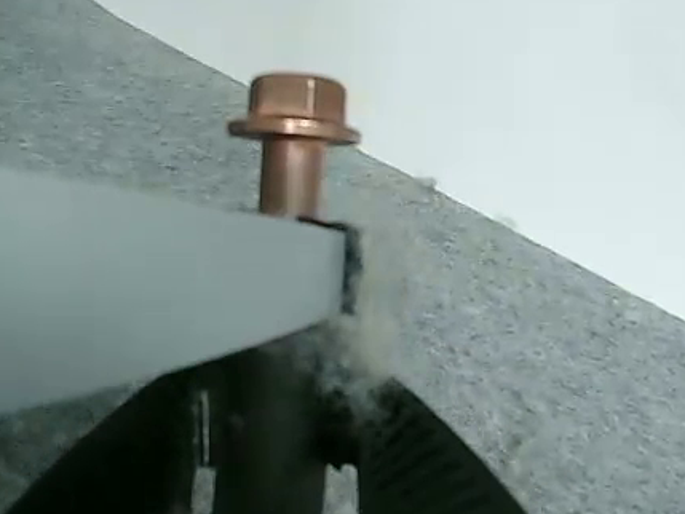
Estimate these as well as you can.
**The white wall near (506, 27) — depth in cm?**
43.9 cm

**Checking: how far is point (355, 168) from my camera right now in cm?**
49.3 cm

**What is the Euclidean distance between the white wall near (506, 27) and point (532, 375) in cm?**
21.5 cm

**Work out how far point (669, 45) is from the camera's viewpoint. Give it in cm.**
39.6 cm

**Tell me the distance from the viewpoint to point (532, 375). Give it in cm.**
35.2 cm

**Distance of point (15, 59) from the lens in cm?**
49.7 cm

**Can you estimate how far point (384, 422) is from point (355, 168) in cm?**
39.4 cm

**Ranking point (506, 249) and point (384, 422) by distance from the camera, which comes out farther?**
point (506, 249)

